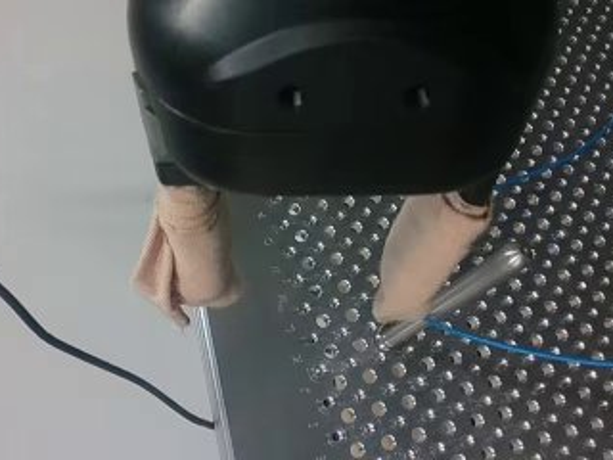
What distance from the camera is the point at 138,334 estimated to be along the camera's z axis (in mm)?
353

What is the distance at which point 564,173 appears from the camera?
1.507 feet

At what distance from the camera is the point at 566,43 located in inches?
20.42

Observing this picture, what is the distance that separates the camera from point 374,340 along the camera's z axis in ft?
1.227

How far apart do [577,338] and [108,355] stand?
1.012 ft

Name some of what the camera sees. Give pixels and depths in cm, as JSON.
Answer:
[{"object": "slim steel post", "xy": [489, 269], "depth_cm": 24.9}]

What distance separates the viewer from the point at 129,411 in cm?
34.1

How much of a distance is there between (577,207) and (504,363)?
0.463 ft

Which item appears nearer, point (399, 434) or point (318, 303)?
point (399, 434)

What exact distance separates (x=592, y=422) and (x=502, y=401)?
6.5cm

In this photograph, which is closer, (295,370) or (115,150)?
(295,370)

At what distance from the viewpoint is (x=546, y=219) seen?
43.9cm

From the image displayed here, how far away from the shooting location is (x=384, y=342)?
371 millimetres

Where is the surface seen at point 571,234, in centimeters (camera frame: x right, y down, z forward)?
(19.4, 0.4, 43.8)

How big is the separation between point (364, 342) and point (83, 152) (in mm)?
229

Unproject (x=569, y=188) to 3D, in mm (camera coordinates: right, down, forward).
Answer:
(199, -31, 454)

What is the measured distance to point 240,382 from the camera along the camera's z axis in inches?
13.59
